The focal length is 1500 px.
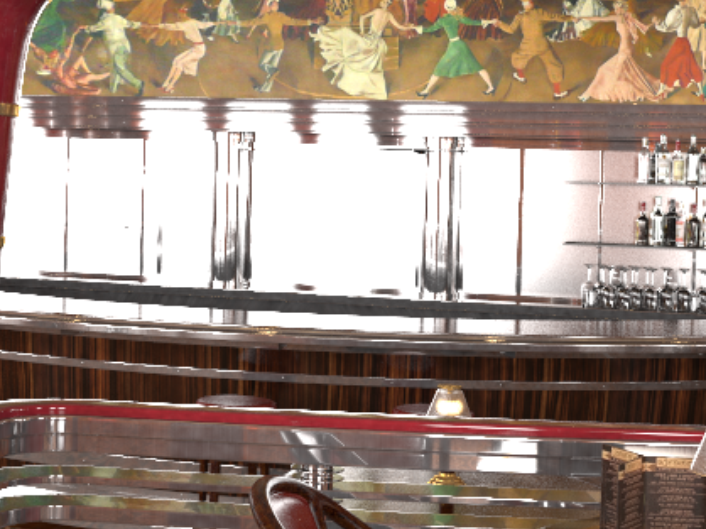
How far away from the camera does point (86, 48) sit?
33.0 feet

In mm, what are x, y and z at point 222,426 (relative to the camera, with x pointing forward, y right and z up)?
(2817, -246, -303)

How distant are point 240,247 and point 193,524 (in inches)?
283

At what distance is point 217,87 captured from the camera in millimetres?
9881

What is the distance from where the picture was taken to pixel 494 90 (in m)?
9.51

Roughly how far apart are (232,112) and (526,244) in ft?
6.86

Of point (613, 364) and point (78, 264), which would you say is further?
point (78, 264)

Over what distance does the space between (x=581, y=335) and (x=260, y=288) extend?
11.2ft

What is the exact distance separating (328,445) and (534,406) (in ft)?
13.9

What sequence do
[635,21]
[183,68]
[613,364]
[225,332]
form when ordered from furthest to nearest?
1. [183,68]
2. [635,21]
3. [613,364]
4. [225,332]

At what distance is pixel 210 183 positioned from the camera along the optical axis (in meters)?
10.1

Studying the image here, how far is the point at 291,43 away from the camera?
32.0 feet

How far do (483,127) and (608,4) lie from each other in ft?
3.51

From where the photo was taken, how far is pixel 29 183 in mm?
10418

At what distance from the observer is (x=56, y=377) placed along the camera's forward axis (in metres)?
7.13

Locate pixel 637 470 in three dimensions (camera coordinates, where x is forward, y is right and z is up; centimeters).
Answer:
(251, 46, -33)

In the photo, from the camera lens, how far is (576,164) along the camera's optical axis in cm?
963

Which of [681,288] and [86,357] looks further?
[681,288]

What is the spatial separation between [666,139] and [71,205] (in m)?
4.02

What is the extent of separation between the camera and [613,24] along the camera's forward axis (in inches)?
368

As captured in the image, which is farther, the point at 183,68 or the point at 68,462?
the point at 183,68

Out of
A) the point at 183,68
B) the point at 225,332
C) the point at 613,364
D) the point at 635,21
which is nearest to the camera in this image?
the point at 225,332

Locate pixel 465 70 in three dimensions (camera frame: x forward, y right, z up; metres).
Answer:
(9.54, 0.71, 1.23)
